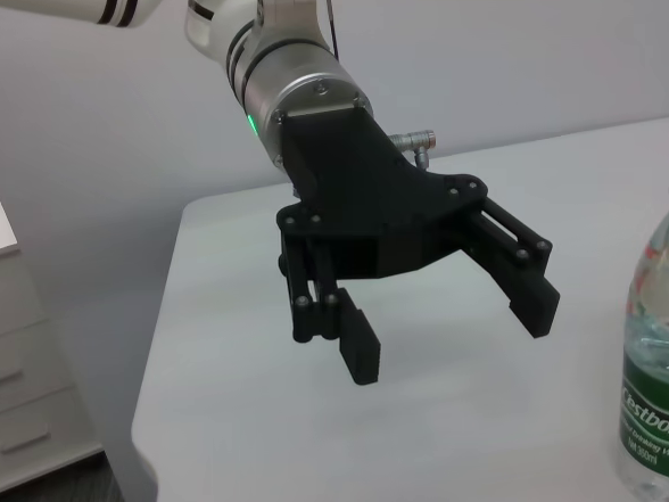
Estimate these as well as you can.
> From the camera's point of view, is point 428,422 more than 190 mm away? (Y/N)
Y
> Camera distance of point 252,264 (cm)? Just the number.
62.9
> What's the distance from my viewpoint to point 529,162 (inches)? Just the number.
29.7
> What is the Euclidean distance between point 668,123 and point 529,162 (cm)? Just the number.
18.7
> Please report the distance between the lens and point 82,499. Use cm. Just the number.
137.9
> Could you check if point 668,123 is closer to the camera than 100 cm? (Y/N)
Y
